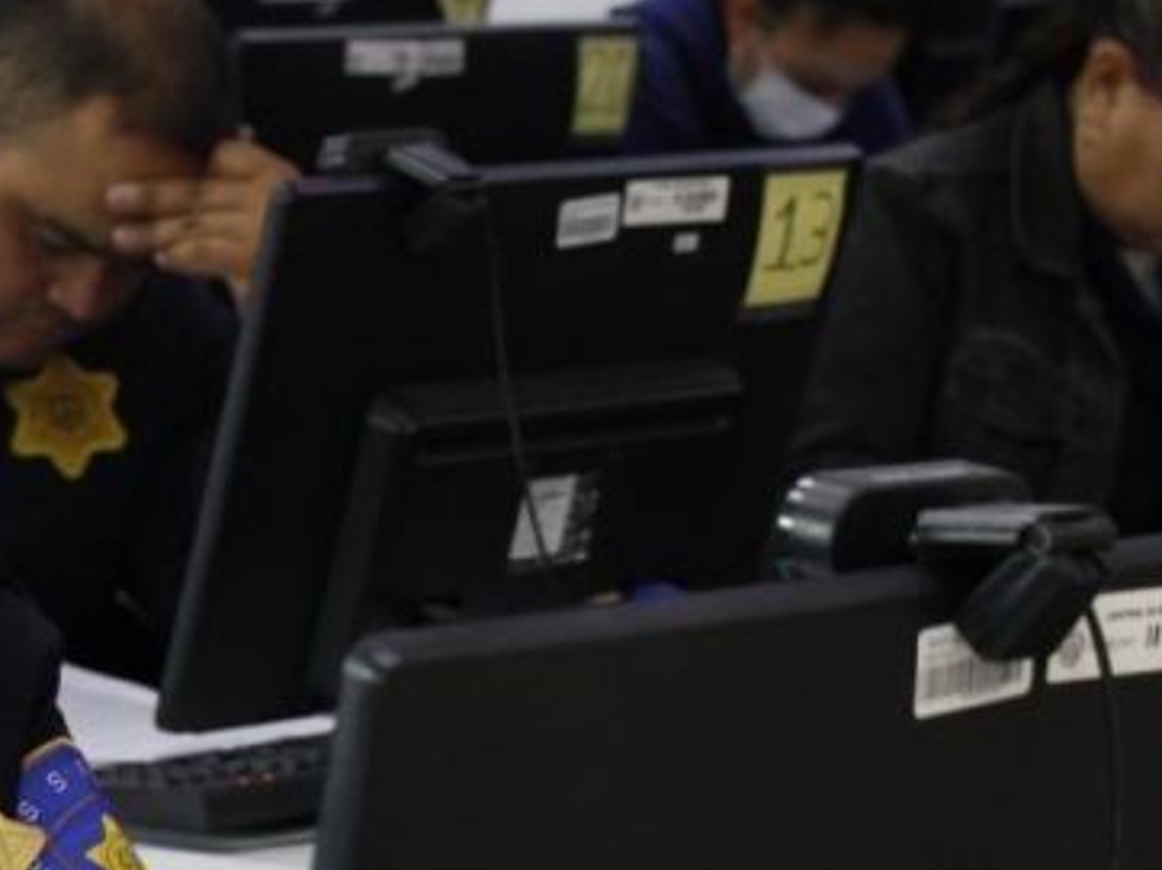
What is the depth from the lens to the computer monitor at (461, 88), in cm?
390.2
